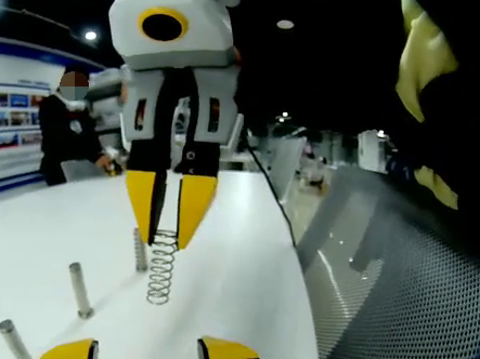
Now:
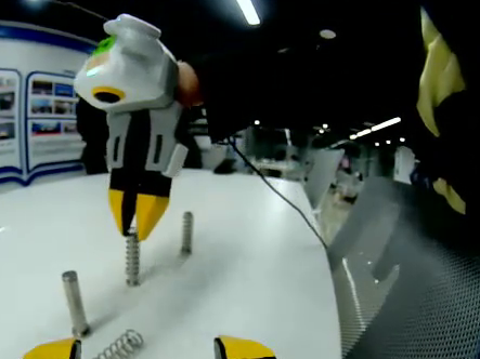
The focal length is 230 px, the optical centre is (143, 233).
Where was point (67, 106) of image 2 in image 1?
[23, 117]
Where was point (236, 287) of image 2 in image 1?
[201, 302]
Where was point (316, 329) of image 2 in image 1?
[296, 340]
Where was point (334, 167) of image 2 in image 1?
[297, 154]
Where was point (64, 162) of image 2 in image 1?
[24, 175]
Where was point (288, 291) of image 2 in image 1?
[260, 299]
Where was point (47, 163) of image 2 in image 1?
[6, 178]
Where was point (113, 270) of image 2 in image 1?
[66, 297]
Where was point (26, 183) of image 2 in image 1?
out of view
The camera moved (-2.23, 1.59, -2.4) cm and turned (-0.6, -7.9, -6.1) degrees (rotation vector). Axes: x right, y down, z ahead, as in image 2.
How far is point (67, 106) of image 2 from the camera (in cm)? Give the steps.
Match in image 1: (23, 117)
Lens distortion: too large to triangulate
Depth by eye ≈ 217.1 cm
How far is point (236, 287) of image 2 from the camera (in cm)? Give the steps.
Match in image 1: (201, 302)
Lens distortion: too large to triangulate
Depth by eye ≈ 23.9 cm
